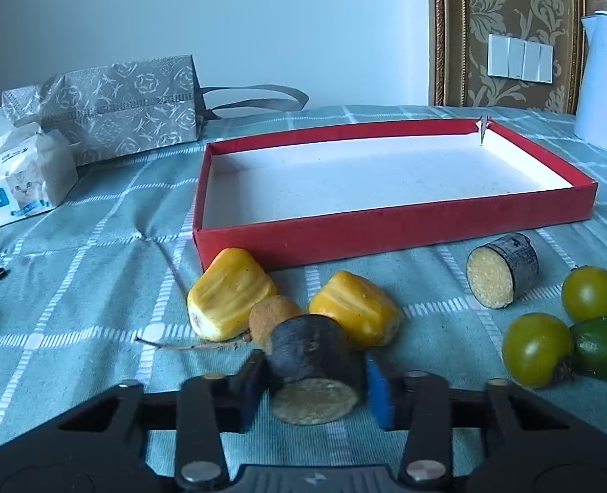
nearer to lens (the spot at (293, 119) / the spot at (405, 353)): The spot at (405, 353).
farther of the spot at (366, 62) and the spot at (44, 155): The spot at (366, 62).
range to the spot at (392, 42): 27.1 inches.
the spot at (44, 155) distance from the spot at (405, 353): 15.3 inches.
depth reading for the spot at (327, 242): 8.8 inches.
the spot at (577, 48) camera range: 24.0 inches.
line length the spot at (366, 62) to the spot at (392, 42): 2.8 inches.
